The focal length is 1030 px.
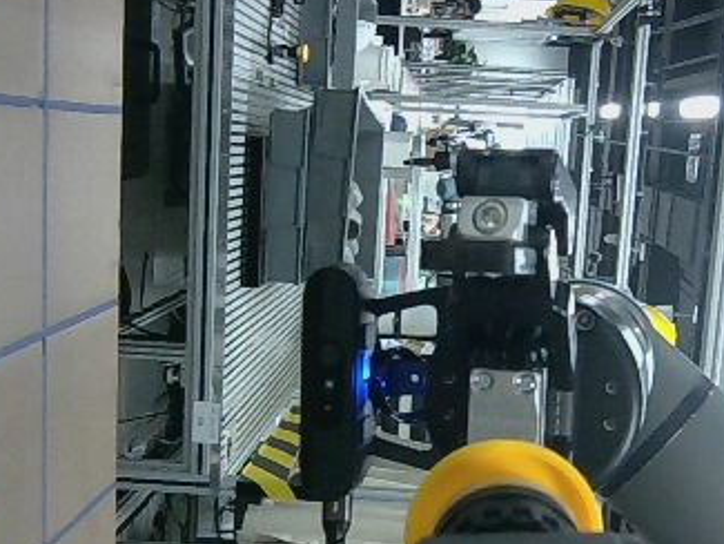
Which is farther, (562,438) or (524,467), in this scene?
(562,438)

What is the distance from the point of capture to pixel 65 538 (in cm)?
120.9

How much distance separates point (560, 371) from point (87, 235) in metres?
1.014

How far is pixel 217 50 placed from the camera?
1.824 metres

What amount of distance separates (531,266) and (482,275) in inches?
0.60

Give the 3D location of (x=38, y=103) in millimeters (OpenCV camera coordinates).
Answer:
(-321, -168, 1068)

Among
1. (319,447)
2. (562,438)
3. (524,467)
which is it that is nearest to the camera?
(524,467)

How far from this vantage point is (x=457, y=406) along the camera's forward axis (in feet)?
1.033

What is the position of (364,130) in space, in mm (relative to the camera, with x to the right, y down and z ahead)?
(7, -321, 2367)

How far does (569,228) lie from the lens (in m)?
0.263

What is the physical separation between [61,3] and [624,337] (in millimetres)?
932

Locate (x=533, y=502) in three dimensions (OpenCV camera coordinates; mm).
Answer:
(31, 41, 181)

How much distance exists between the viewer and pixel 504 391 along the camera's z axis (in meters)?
0.282

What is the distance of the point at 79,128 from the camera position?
3.867 ft

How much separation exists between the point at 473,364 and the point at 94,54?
1010 millimetres

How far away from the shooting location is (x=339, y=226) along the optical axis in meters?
2.073

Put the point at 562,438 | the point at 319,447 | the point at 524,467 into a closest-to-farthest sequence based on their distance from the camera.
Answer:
the point at 524,467
the point at 562,438
the point at 319,447

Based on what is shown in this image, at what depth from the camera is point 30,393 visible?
1089mm

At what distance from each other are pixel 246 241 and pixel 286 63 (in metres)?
0.439

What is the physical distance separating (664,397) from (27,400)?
80.4cm

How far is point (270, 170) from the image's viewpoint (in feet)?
6.651
